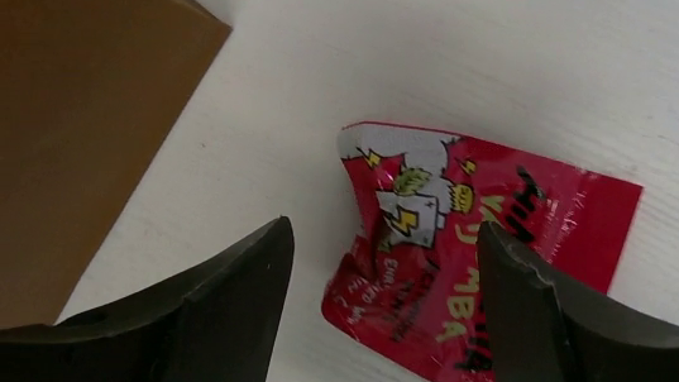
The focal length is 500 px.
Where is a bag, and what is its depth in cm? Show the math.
Position in the image: (402, 294)
Endpoints: (425, 378), (495, 144)
Size in pixels = √((495 - 425)² + (378 - 144)²) = 244 px
True size ≈ 8.6 cm
Depth = focal length · true size / size in pixels = 500 · 8.6 / 244 = 17.6 cm
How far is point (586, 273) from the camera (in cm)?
16.4
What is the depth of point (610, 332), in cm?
7.0
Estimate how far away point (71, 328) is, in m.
0.069
